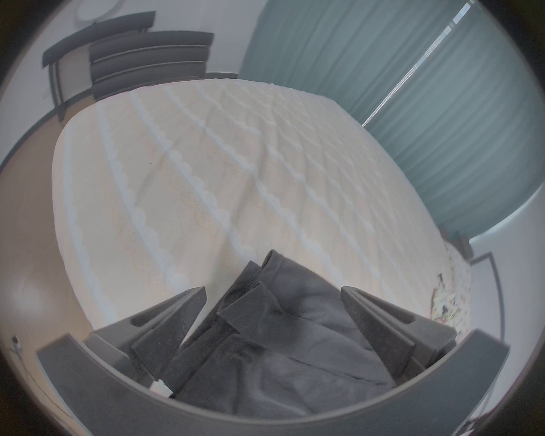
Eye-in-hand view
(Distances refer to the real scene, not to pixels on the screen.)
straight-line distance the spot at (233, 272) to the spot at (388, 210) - 45.3 cm
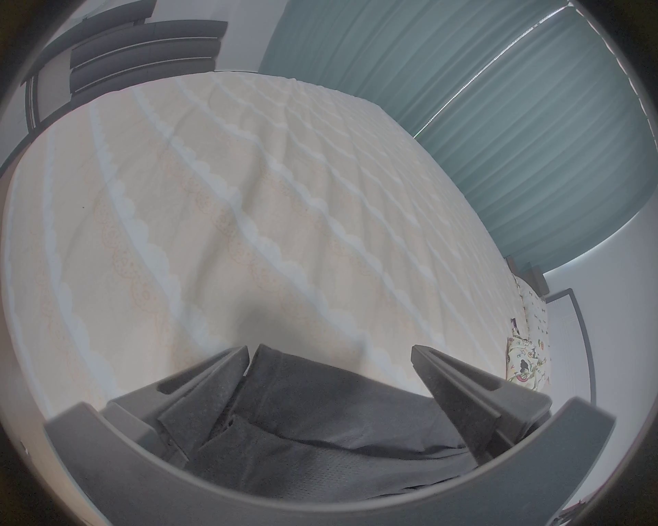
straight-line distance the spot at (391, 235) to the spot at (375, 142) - 31.4 cm
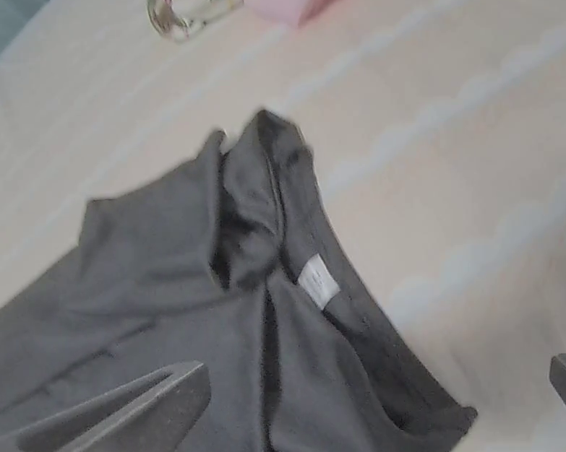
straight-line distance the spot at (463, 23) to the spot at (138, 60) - 34.7 cm
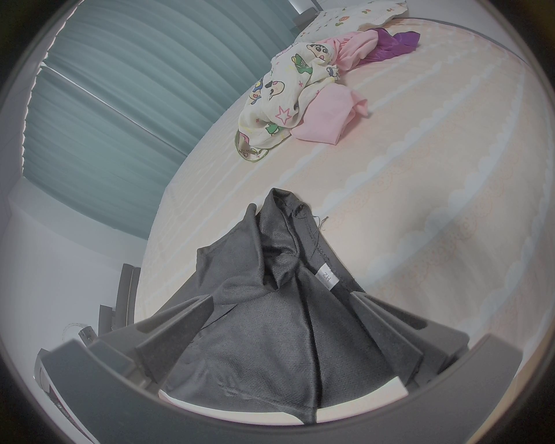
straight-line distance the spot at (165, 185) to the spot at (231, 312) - 189.6 cm
